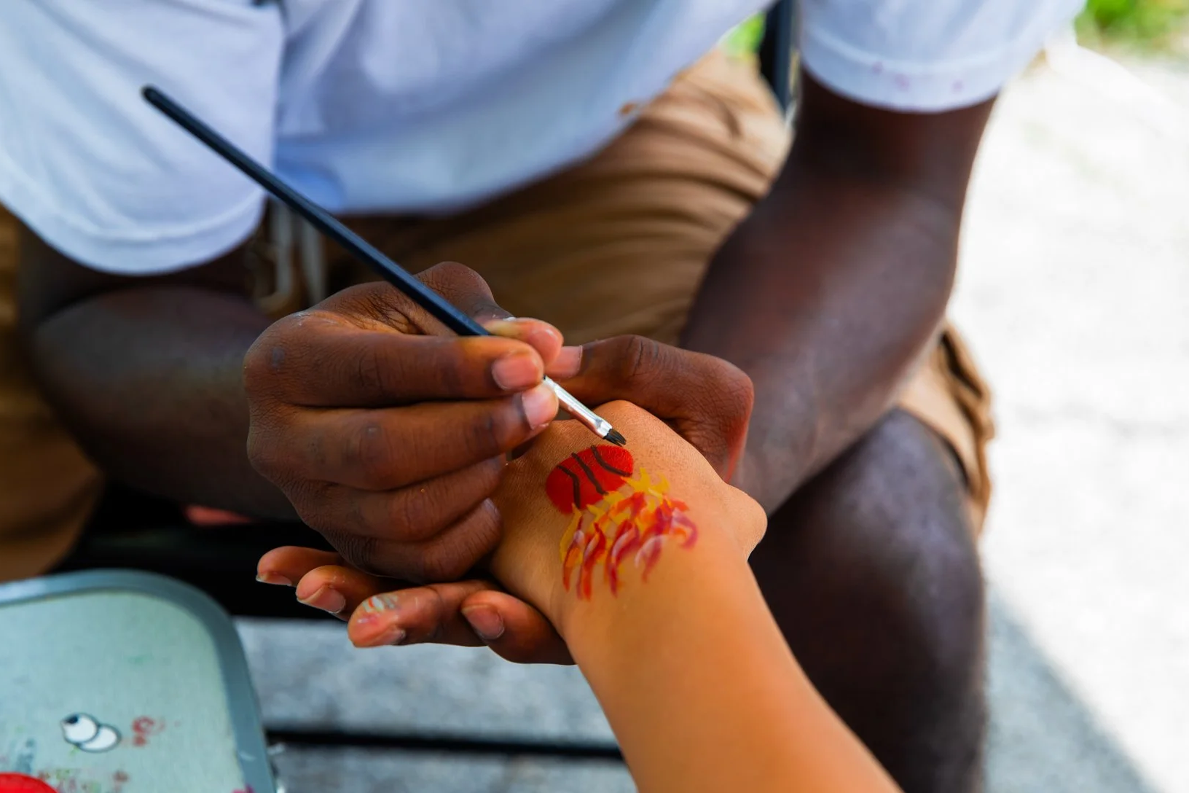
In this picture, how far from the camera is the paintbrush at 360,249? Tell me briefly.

56.9 cm from the camera.

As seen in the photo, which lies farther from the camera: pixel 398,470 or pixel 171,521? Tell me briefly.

Pixel 171,521 is further away.

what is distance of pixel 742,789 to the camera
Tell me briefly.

47.6 cm from the camera.

